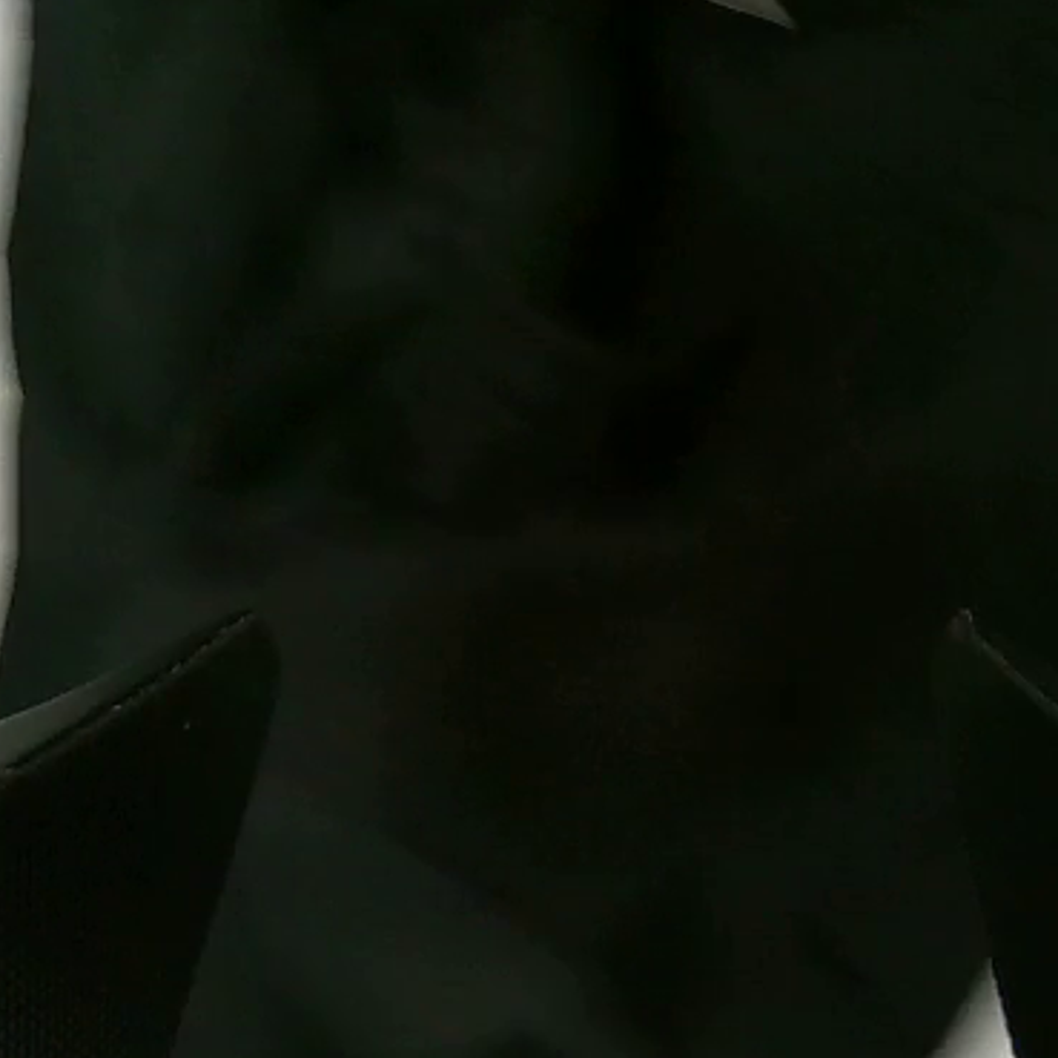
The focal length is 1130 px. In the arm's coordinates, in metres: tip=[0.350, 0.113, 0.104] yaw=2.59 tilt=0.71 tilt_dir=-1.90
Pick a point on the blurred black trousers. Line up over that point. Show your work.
Blurred black trousers: pixel (592, 529)
Where the gripper would land: (685, 532)
Offset right in the picture: about -0.018 m
Offset up in the picture: about 0.001 m
Picture right, in the arm's axes = (cos(yaw), sin(yaw)) = (cos(2.59), sin(2.59)) = (-0.852, 0.524)
Picture up, in the arm's axes = (-sin(yaw), cos(yaw)) = (-0.524, -0.852)
Move = offset right * picture right + offset up * picture up = -0.018 * (-0.852, 0.524) + 0.001 * (-0.524, -0.852) = (0.015, -0.010) m
Goal = tip + move = (0.350, 0.113) + (0.015, -0.010) = (0.365, 0.103) m
Length of the move = sqrt(0.015^2 + (-0.010)^2) = 0.018 m
Lined up already (within 0.02 m)? 0.018 < 0.02, so yes
